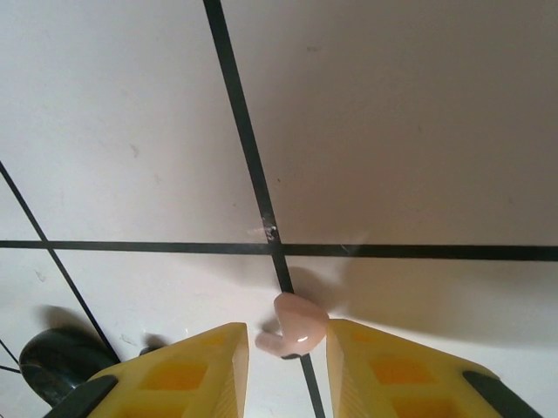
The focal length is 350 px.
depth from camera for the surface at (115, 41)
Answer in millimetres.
81 mm
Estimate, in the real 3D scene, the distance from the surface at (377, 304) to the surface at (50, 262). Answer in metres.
0.131 m
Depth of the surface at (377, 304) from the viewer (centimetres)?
9.3 cm
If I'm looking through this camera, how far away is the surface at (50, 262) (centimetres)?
14.2 cm
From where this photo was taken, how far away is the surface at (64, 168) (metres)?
0.110 m
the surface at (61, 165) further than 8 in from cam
no
